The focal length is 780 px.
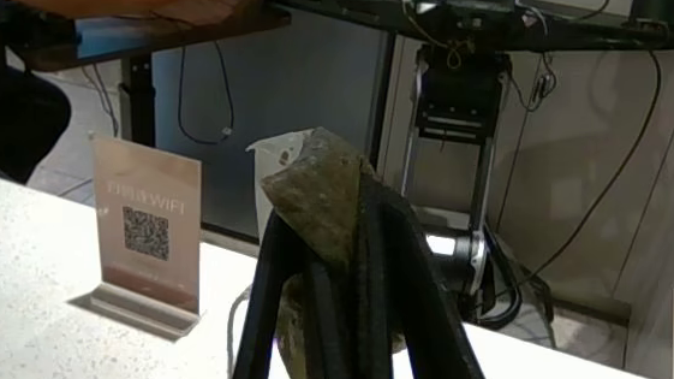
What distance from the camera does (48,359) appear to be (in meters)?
0.600

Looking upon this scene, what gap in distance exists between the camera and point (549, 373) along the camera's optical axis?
63.8cm

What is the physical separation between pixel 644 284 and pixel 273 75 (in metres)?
0.979

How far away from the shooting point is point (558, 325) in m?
1.931

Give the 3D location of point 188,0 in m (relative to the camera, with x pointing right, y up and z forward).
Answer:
(-0.272, 0.341, 1.420)

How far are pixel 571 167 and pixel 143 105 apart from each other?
97.0 centimetres

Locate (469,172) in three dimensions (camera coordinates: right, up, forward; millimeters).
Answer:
(265, 31, 1600)

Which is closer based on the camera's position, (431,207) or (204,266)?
(204,266)

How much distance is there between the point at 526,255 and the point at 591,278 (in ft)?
0.540

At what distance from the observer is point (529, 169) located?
184.3 cm

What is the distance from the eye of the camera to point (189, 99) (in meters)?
1.928

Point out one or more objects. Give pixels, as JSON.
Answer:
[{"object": "tea bag", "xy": [318, 197]}]

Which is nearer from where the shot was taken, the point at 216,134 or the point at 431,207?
the point at 431,207

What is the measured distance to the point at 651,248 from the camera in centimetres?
179.3

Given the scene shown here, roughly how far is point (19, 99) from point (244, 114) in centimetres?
59.5

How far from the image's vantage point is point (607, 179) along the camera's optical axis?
71.39 inches

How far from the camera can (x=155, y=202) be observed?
0.611 metres
